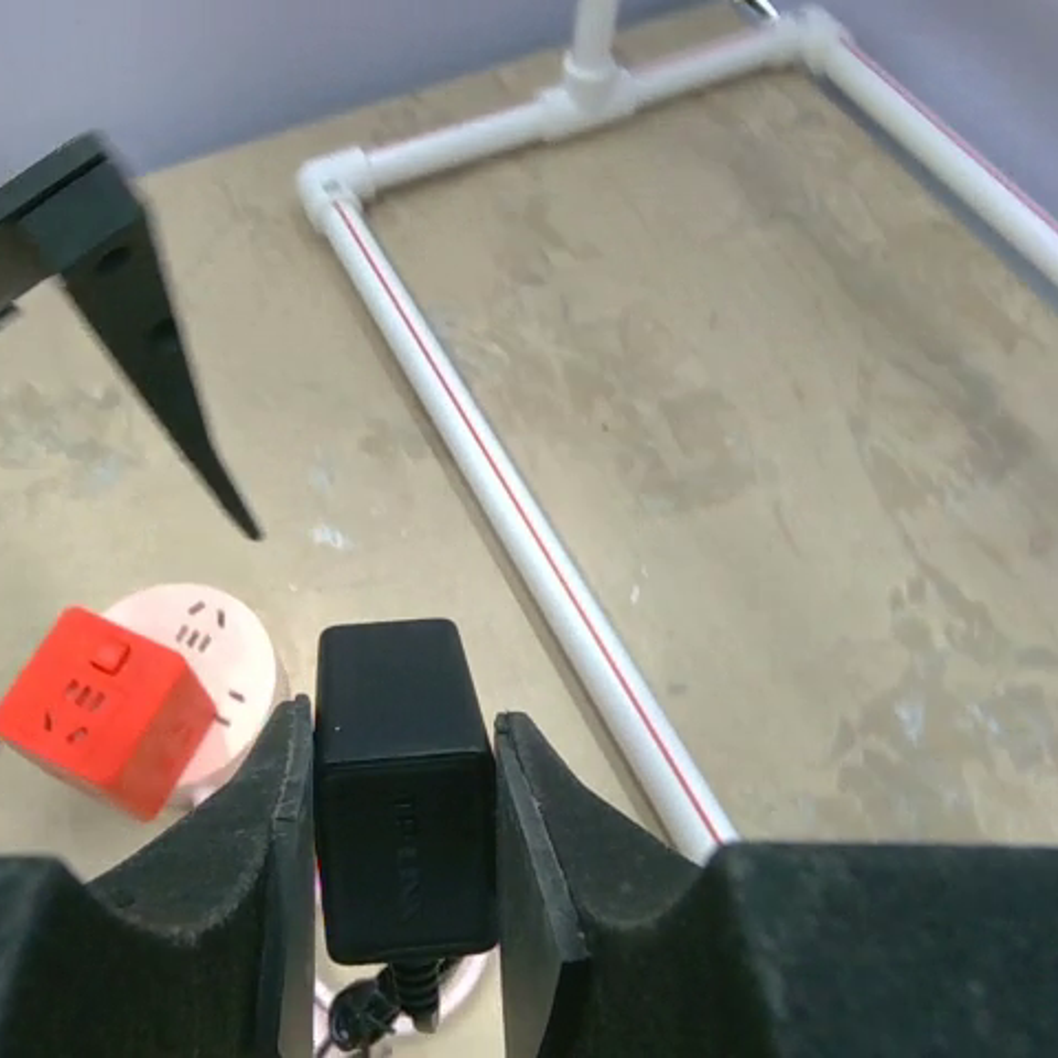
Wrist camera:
The width of the red cube socket at (109, 710) is 8 cm.
Seen from the camera, the black plug at (400, 732) lies at a depth of 13 cm.
